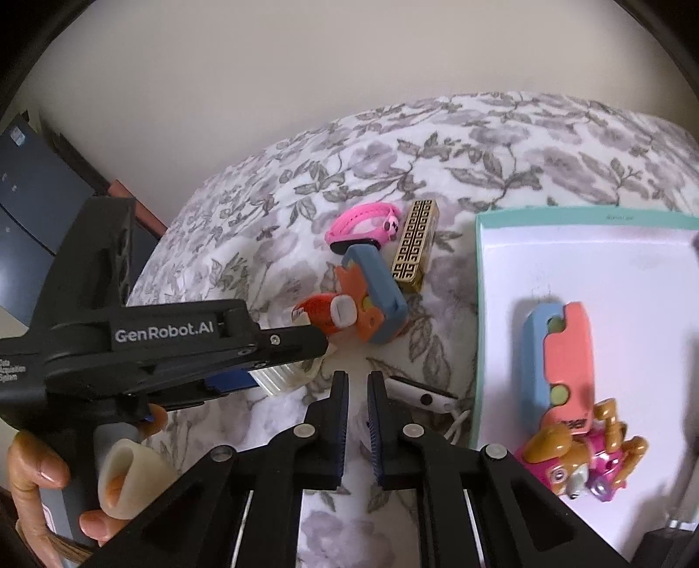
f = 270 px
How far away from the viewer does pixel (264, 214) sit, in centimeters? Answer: Roughly 34.3 centimeters.
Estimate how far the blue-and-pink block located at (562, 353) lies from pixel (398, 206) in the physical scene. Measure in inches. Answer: Roughly 7.2 inches.
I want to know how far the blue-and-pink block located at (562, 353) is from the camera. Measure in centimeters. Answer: Roughly 10.1 centimeters.
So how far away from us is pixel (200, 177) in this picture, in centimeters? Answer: Roughly 74.6 centimeters.
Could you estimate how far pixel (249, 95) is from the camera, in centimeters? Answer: Roughly 42.0 centimeters.
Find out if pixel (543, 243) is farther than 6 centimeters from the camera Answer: Yes.
